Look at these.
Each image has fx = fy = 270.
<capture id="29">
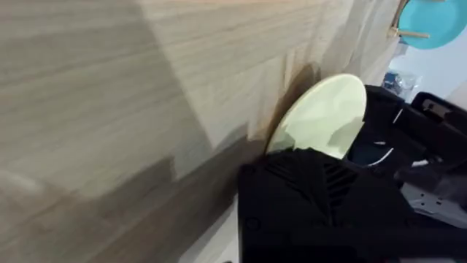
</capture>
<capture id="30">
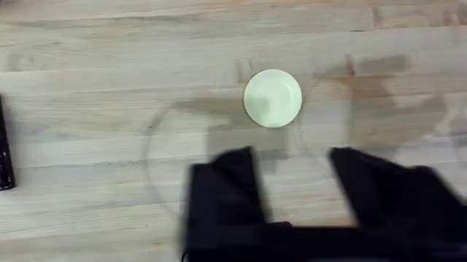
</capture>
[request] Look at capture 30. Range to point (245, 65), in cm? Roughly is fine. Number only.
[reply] 53
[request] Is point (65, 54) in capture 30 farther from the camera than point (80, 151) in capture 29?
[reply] Yes.
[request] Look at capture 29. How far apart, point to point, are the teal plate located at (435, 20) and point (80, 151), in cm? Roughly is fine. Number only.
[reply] 66
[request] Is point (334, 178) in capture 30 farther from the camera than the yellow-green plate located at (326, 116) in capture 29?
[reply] Yes.
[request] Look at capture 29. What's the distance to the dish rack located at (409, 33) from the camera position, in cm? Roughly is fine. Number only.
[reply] 53
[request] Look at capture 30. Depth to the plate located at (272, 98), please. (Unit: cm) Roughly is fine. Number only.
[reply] 53
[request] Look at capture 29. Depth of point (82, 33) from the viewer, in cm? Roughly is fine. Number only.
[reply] 6
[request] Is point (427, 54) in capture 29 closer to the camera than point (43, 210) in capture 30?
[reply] No.
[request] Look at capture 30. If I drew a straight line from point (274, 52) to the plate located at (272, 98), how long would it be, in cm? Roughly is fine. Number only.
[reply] 9
